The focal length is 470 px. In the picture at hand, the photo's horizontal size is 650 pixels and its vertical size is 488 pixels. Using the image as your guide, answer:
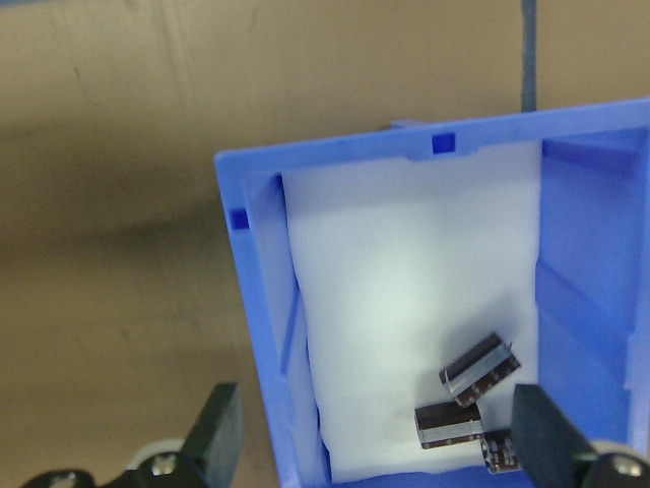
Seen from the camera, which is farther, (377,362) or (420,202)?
(377,362)

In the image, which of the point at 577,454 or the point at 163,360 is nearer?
the point at 577,454

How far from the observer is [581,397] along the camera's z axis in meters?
0.31

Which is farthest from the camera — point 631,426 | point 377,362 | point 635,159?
point 377,362

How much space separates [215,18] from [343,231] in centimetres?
16.7

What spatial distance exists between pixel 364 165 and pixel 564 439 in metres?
0.25

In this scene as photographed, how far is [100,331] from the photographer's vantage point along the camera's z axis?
1.228ft

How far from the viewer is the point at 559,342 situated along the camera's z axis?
1.090ft

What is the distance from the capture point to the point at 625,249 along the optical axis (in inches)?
9.73

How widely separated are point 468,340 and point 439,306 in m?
0.04

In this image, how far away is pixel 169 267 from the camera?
35.9cm

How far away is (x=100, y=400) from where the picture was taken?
0.39 metres

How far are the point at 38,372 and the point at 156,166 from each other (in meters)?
0.20

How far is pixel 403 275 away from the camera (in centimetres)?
35.1

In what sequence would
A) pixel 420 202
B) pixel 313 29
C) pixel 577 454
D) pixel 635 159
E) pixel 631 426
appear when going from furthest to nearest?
pixel 420 202 > pixel 313 29 > pixel 631 426 > pixel 635 159 > pixel 577 454

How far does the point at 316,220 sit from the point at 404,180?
0.07 meters

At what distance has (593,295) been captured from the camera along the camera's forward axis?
0.28 metres

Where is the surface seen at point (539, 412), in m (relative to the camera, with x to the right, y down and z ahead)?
(0.055, 0.044, 0.123)

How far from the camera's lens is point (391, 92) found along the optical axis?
324 millimetres

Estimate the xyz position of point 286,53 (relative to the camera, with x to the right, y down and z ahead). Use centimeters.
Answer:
(-2.9, -12.9, 31.7)

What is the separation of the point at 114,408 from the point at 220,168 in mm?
287

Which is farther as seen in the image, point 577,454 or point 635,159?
point 635,159

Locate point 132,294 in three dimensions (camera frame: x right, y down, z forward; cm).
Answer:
(-15.3, 3.9, 36.6)
